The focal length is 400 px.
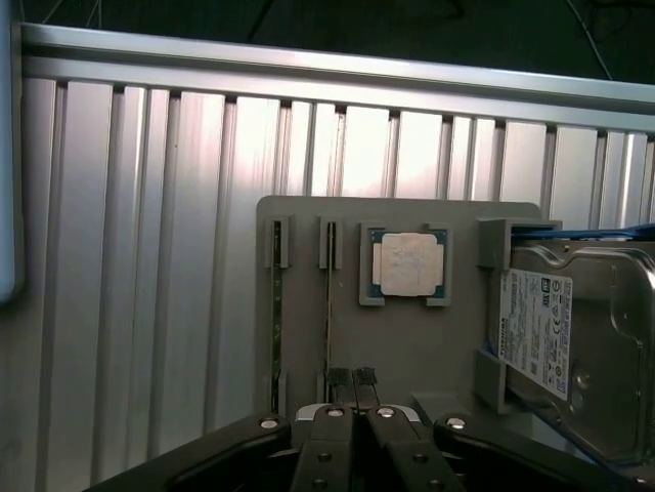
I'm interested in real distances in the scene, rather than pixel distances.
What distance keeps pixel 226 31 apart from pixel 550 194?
1070mm

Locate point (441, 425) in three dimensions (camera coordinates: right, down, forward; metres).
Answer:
(0.029, 0.043, 0.099)

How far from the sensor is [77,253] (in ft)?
0.941

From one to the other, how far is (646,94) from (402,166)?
0.195 metres

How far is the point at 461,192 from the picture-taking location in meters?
0.299

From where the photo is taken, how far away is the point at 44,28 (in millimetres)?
281

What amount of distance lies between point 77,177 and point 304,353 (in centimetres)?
20.5

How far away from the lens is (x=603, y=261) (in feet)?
0.579

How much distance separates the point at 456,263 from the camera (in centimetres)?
29.2

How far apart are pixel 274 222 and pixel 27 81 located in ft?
0.677

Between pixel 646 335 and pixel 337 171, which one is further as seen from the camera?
pixel 337 171

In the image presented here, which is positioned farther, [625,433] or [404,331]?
[404,331]

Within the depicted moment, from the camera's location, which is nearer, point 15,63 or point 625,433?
point 625,433

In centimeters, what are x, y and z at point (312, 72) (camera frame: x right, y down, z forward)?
(-1.0, -12.9, 29.1)

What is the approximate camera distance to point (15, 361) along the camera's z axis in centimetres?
28.7

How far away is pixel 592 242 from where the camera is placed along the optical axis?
7.47 inches

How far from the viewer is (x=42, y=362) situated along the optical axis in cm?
28.8
